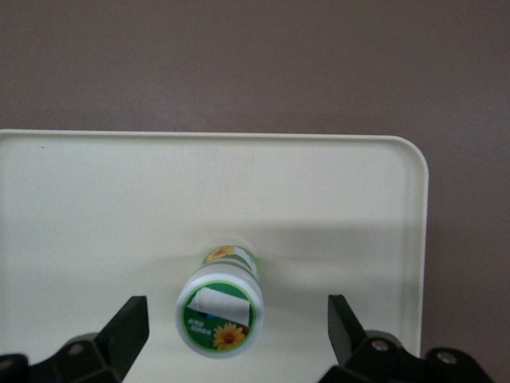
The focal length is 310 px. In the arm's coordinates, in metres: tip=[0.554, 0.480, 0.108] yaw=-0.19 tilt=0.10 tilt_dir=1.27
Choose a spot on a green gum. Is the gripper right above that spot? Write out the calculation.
Green gum: at (221, 307)
Spot straight below the gripper: (242, 277)
Offset right in the picture ≈ -0.013 m
Offset up in the picture ≈ -0.017 m
Picture right, in the arm's axes = (cos(yaw), sin(yaw)) = (cos(-0.19), sin(-0.19)) = (0.982, -0.189)
Picture up, in the arm's axes = (-sin(yaw), cos(yaw)) = (0.189, 0.982)
Move = offset right × picture right + offset up × picture up = -0.013 × (0.982, -0.189) + (-0.017) × (0.189, 0.982) = (-0.016, -0.014) m
New position = tip + move = (0.554, 0.480) + (-0.016, -0.014) = (0.538, 0.466) m
Length of the move = √((-0.016)² + (-0.014)²) = 0.021 m
Lined up (within 0.02 m)? 0.021 ≥ 0.02, so no
